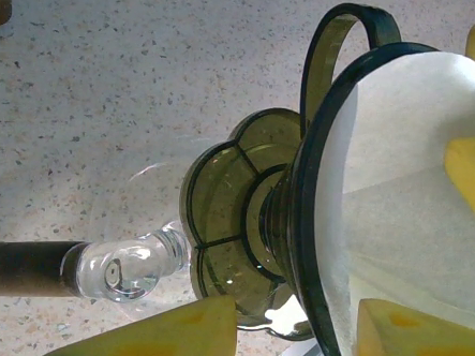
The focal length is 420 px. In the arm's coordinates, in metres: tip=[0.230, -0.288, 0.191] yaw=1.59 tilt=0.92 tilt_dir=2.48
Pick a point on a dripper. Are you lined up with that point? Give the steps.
Dripper: pixel (307, 232)
Going straight down, the gripper lands at: (296, 320)
Error right in the picture ≈ -0.005 m (as if seen from straight overhead; perspective puts the point's pixel right of the landing spot)
Error up in the picture ≈ 0.019 m
Picture right, in the arm's axes = (cos(yaw), sin(yaw)) = (cos(1.59), sin(1.59)) = (-0.019, 1.000)
Picture up, in the arm's axes = (-sin(yaw), cos(yaw)) = (-1.000, -0.019)
Move = error right * picture right + error up * picture up = -0.005 * (-0.019, 1.000) + 0.019 * (-1.000, -0.019) = (-0.019, -0.005) m
Goal = tip + move = (0.230, -0.288) + (-0.019, -0.005) = (0.211, -0.293) m
Length of the move = sqrt((-0.019)^2 + (-0.005)^2) = 0.01965 m
Lined up (within 0.02 m)? 0.01965 < 0.02, so yes
